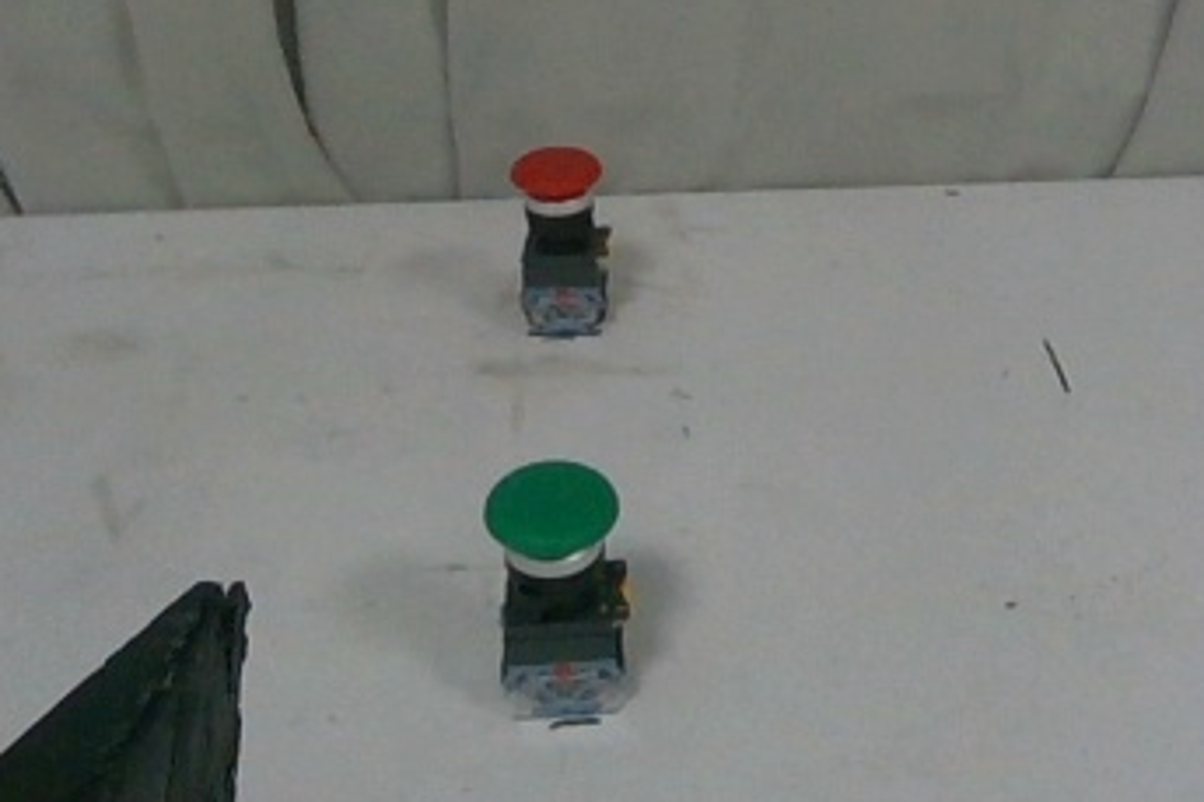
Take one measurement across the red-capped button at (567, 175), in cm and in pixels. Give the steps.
True size: about 3.6 cm
Edges: (512, 175), (600, 175)
Size in the image = 600 - 512 = 88 px
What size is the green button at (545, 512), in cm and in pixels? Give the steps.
True size: about 3.6 cm
Edges: (495, 538), (608, 481)
Size in the image = sqrt((608 - 495)^2 + (538 - 481)^2) = 127 px
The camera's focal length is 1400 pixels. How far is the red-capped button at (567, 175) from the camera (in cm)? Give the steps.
Depth = focal length * true size / size in the image = 1400 * 3.6 / 88 = 57.3 cm
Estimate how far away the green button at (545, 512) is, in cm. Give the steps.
Depth = focal length * true size / size in the image = 1400 * 3.6 / 127 = 39.7 cm
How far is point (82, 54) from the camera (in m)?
0.652
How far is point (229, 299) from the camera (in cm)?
63.9
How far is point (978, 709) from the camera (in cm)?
42.1
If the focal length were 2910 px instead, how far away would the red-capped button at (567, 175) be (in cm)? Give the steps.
Depth = focal length * true size / size in the image = 2910 * 3.6 / 88 = 119.0 cm
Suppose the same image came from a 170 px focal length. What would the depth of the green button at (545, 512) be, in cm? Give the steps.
Depth = focal length * true size / size in the image = 170 * 3.6 / 127 = 4.8 cm
